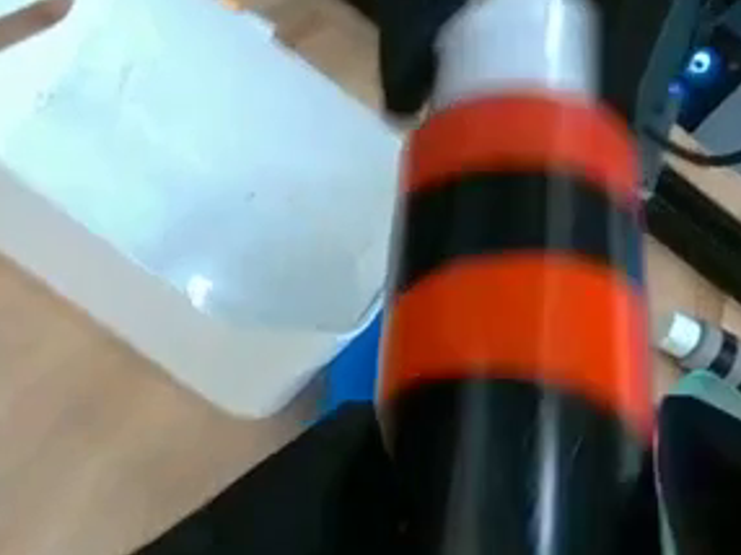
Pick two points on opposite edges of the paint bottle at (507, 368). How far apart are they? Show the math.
Physical size ≈ 3.1 cm
Edge pixels: (382, 368), (646, 368)
Size in the image = 646 - 382 = 264 px
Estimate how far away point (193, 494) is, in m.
0.335
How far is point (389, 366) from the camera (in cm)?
10.0
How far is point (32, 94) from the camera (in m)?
0.393
